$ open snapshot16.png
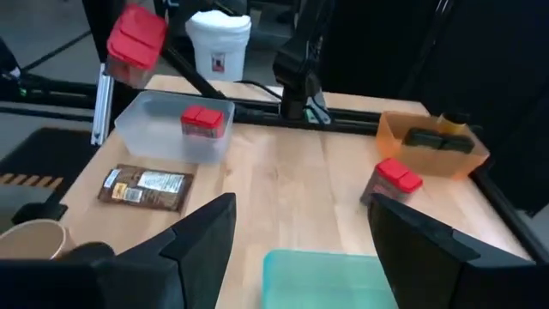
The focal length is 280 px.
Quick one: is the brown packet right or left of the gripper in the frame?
Left.
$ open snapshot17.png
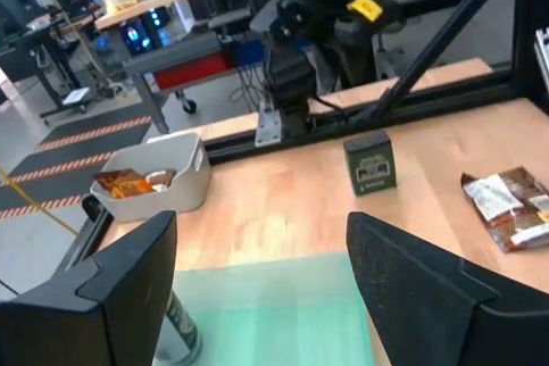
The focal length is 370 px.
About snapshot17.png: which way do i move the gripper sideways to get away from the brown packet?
Left.
